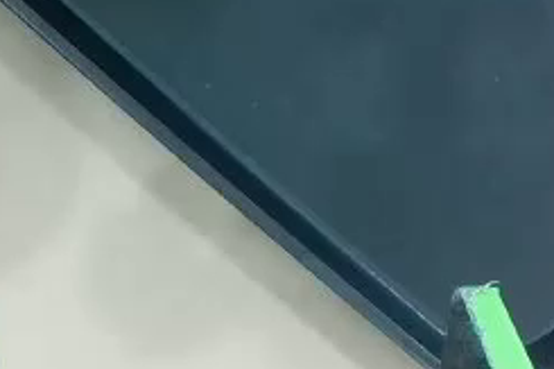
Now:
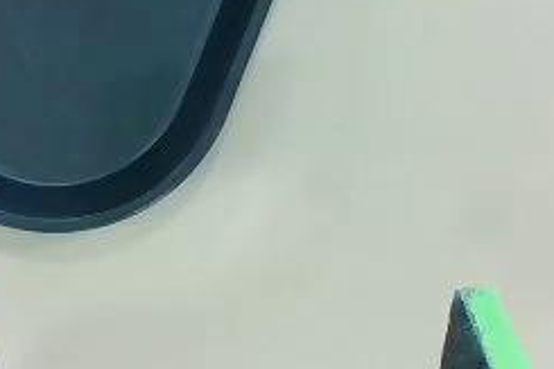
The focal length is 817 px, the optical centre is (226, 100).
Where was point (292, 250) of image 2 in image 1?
out of view
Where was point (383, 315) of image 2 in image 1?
out of view
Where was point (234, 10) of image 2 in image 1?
out of view
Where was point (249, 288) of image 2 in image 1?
out of view
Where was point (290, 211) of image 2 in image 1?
out of view
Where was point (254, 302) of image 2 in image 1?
out of view
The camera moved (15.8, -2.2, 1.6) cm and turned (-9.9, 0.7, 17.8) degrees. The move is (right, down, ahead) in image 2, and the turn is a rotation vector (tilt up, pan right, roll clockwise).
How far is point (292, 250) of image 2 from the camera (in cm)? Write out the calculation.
Same point in image 1: out of view, so can't triangulate
Depth by eye: about 29.4 cm
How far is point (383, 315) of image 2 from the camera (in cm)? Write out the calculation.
Same point in image 1: out of view, so can't triangulate
Depth by eye: about 30.2 cm
